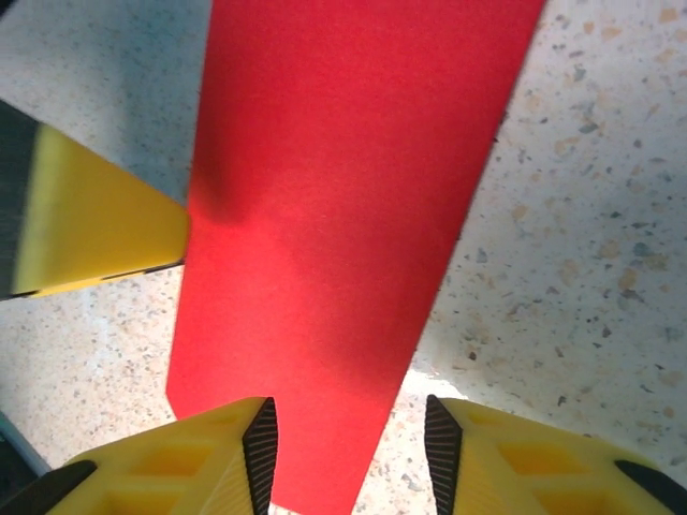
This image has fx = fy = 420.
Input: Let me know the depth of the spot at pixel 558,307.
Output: About 95 millimetres
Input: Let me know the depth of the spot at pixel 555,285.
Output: About 95 millimetres
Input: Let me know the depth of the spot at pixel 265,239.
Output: About 144 millimetres
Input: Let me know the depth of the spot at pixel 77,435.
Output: About 258 millimetres
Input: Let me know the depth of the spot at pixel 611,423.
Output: About 90 millimetres
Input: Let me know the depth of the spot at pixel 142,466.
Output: About 64 millimetres
